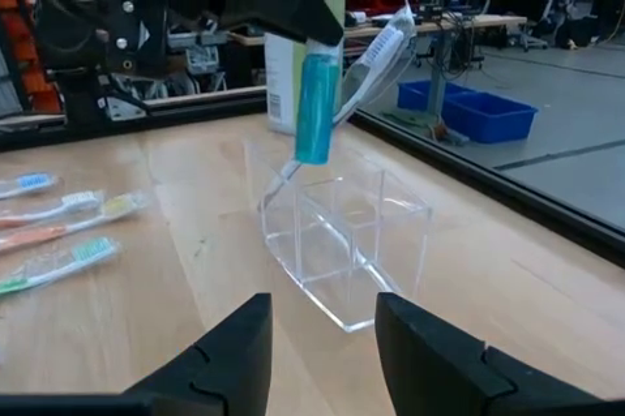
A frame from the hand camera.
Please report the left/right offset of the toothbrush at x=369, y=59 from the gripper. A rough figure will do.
2 inches right
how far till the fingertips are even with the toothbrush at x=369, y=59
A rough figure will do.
9 inches
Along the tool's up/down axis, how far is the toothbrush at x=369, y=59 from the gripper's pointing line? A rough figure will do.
3 inches up
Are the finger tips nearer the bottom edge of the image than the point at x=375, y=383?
no
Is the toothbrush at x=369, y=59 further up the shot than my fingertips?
yes
